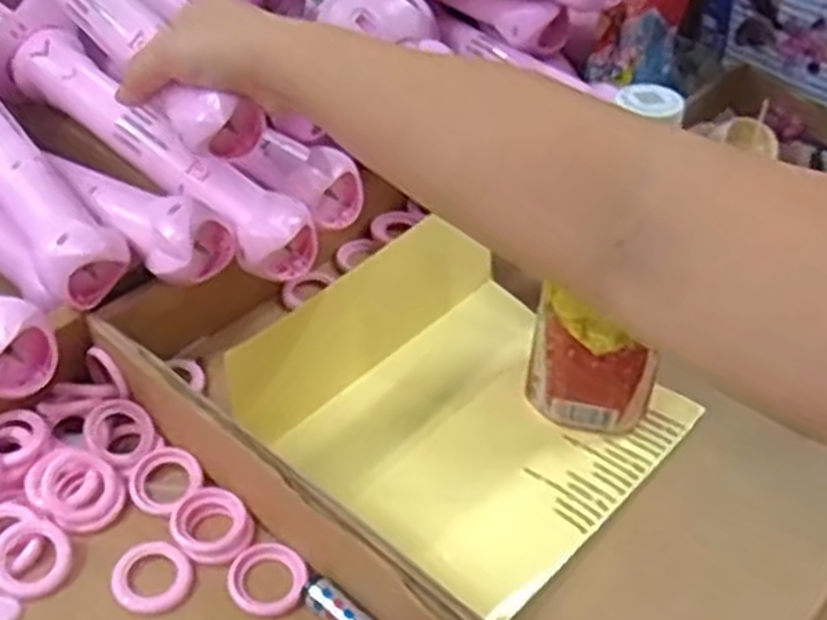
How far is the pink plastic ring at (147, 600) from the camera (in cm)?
44.2
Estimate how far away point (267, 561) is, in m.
0.441
